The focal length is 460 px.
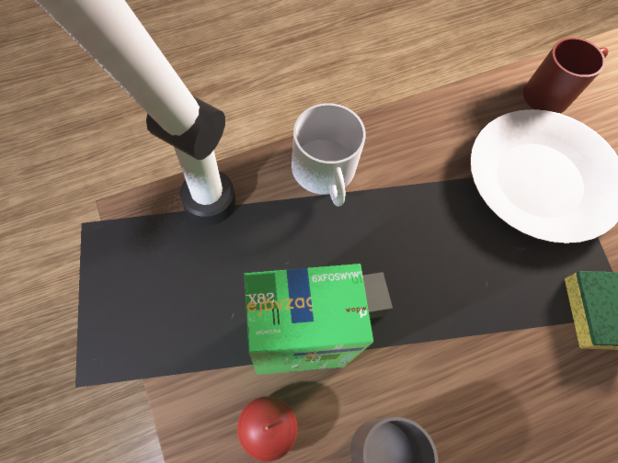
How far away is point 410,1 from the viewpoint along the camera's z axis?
1631mm

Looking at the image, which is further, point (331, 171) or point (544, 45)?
point (544, 45)

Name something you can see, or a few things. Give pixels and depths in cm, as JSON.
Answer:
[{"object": "mug", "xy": [330, 143], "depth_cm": 65.1}, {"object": "box", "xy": [306, 318], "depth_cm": 37.8}, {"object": "sponge", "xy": [603, 310], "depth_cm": 55.5}, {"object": "plate", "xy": [549, 175], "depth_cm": 65.2}]

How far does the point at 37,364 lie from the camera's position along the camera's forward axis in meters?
1.08

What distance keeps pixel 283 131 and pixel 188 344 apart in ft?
3.15

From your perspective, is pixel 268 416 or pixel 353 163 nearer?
pixel 268 416

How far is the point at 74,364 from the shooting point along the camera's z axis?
1088mm

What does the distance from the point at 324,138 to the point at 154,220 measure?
0.26 meters

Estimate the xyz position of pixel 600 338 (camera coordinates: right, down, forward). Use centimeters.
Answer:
(32.3, 11.9, 54.2)

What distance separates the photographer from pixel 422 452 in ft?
1.54

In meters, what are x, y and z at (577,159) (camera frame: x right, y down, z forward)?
(0.365, -0.099, 0.662)

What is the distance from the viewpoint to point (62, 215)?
1236 mm

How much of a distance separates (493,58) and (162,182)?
52.05 inches

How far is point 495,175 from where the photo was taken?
2.119 ft

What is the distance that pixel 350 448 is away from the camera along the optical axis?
50.3cm

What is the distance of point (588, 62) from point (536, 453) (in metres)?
0.51

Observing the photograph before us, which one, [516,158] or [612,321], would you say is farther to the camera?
[516,158]

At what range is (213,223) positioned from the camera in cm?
58.8
